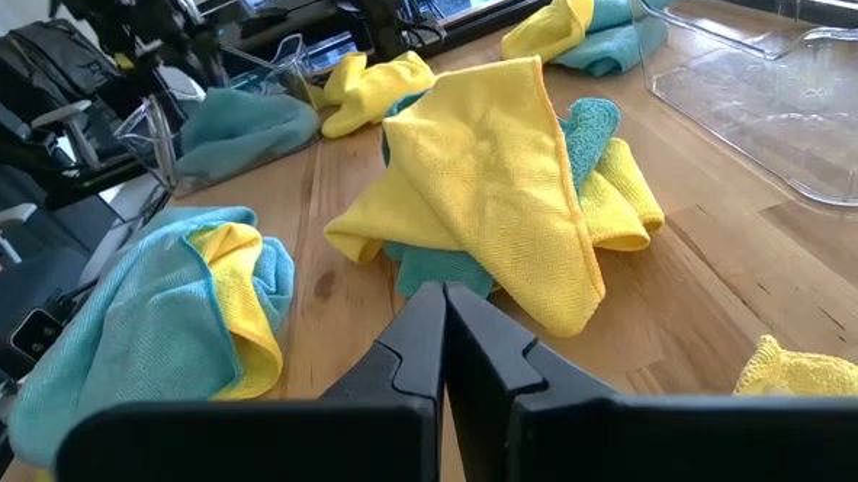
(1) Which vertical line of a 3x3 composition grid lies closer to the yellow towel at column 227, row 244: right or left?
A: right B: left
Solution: B
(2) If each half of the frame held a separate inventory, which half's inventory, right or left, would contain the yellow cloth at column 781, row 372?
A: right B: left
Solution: A
